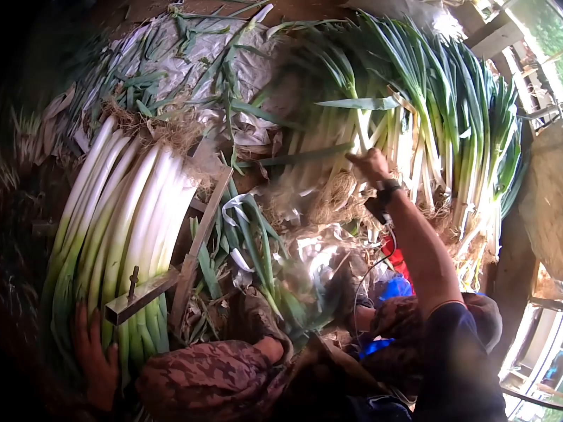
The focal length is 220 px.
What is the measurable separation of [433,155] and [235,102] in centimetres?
66.5

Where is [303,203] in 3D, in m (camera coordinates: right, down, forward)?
(0.063, -0.020, 0.614)

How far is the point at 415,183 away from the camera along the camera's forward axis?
55.7 cm

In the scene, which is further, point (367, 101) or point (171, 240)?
point (367, 101)

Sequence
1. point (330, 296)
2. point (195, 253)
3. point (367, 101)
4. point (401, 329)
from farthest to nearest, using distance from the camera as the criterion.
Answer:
point (330, 296) → point (367, 101) → point (195, 253) → point (401, 329)

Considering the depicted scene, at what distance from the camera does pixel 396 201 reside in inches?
14.52

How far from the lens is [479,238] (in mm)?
552

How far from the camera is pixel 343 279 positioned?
626 mm

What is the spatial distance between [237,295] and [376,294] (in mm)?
473

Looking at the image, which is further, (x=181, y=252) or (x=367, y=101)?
(x=181, y=252)

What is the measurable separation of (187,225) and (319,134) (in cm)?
49.8

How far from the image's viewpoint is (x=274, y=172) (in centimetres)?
65.7

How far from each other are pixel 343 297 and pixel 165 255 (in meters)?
0.52

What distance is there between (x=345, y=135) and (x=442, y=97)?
15.73 inches

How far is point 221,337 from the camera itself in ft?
2.06

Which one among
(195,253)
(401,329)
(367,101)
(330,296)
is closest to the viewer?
(401,329)

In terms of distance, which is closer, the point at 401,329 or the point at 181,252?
the point at 401,329

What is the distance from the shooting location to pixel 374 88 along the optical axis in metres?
0.55

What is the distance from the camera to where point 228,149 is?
65.3 cm

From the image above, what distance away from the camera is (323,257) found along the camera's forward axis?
2.097ft

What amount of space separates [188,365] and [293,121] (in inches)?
27.20

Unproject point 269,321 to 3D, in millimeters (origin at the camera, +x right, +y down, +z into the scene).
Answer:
(-42, 328, 583)

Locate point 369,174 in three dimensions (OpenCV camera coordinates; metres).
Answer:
(0.194, -0.082, 0.446)
